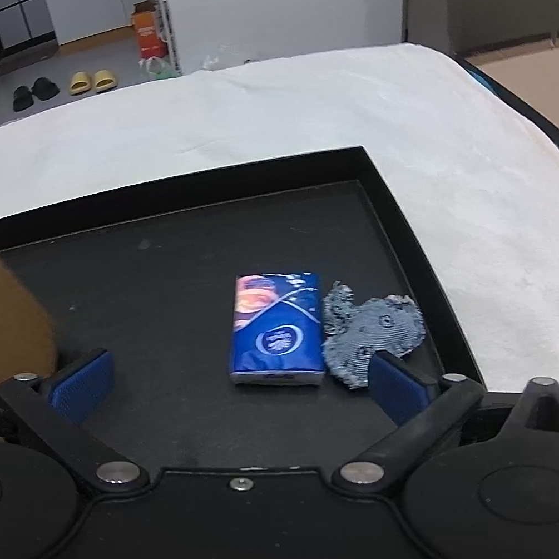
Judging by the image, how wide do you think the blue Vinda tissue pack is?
About 49 millimeters across.
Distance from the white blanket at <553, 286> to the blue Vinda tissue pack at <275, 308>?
Looks like 210 millimeters.
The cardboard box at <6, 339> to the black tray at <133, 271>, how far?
I get 128 millimeters.
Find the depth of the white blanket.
That's 243 millimeters.
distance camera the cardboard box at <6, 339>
Roughly 187 millimeters.
